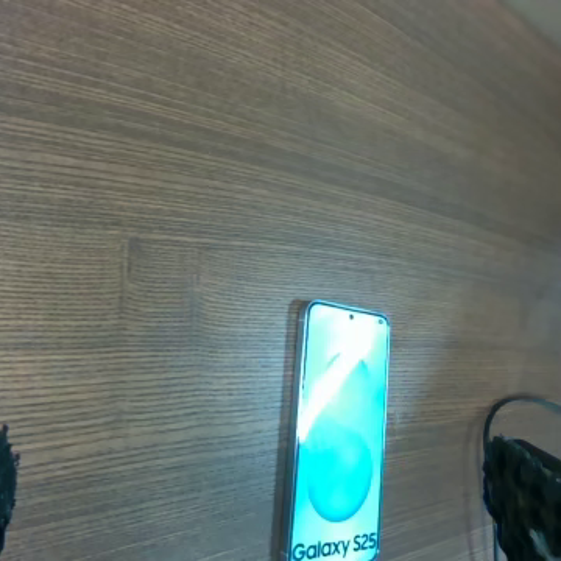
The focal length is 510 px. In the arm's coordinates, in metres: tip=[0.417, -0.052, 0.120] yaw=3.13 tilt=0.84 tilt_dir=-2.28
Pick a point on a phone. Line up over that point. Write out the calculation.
Phone: at (343, 340)
Where the gripper would land: (59, 405)
Offset right in the picture ≈ 0.154 m
Offset up in the picture ≈ 0.032 m
Picture right, in the arm's axes = (cos(yaw), sin(yaw)) = (cos(3.13), sin(3.13)) = (-1.000, 0.012)
Picture up, in the arm's axes = (-sin(yaw), cos(yaw)) = (-0.012, -1.000)
Move = offset right * picture right + offset up * picture up = 0.154 * (-1.000, 0.012) + 0.032 * (-0.012, -1.000) = (-0.154, -0.030) m
Target = tip + move = (0.417, -0.052) + (-0.154, -0.030) = (0.263, -0.082) m
Distance to move = sqrt((-0.154)^2 + (-0.030)^2) = 0.157 m
Already lined up (within 0.02 m)? 0.157 >= 0.02, so no
